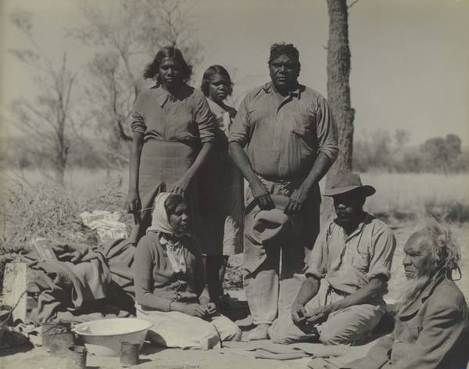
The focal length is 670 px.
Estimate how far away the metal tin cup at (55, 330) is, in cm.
517.6
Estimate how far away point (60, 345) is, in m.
5.004
